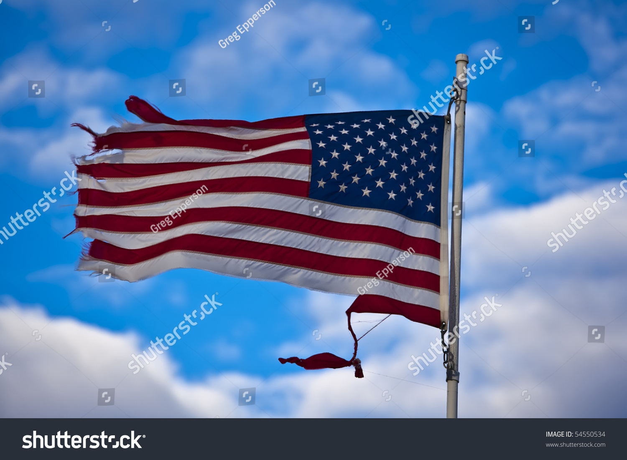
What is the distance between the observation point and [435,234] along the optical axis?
14.8 m

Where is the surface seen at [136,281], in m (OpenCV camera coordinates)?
(-3.51, 1.02, 15.49)

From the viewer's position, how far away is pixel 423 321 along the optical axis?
1410 centimetres

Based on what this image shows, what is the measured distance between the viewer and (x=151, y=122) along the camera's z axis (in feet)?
53.6

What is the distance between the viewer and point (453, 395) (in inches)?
517

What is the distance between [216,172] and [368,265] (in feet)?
12.2

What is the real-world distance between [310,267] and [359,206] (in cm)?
154

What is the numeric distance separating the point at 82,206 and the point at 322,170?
498cm

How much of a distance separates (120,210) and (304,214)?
3.84 meters

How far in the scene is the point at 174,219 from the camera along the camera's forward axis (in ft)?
50.6

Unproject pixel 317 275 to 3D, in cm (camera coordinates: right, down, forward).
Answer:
(7, 85, 1467)

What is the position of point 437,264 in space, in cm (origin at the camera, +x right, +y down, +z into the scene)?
(232, 64, 1456)

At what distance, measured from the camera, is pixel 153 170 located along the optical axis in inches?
633

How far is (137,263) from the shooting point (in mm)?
15477

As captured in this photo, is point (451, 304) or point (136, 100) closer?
point (451, 304)

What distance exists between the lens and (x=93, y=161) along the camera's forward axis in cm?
1622

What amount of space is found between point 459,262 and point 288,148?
170 inches

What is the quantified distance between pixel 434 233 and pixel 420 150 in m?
1.74

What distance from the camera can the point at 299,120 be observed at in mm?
16062
